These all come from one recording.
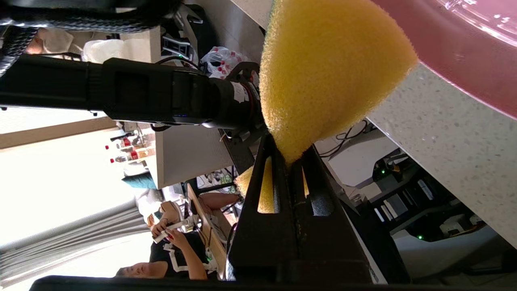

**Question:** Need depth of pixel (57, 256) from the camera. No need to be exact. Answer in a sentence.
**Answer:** It's about 316 centimetres away.

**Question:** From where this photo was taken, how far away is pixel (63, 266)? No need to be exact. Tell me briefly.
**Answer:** Roughly 311 centimetres.

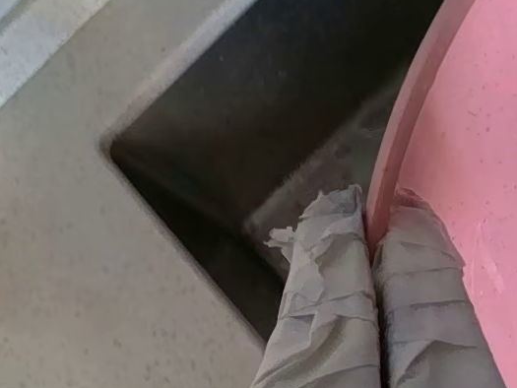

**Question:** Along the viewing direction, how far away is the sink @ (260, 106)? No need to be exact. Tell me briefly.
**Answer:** Depth: 59 centimetres.

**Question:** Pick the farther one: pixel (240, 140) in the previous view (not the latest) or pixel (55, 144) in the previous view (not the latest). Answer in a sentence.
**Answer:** Pixel (55, 144) in the previous view (not the latest) is farther.

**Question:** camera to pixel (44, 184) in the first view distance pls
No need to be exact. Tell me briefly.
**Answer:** 292 centimetres.

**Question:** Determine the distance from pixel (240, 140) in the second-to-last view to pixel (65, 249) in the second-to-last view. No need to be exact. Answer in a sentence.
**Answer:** I'd say 388 centimetres.

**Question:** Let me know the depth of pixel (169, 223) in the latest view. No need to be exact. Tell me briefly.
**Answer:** Approximately 48 centimetres.

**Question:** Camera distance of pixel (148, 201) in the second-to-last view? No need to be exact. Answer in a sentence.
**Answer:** It's roughly 335 centimetres from the lens.

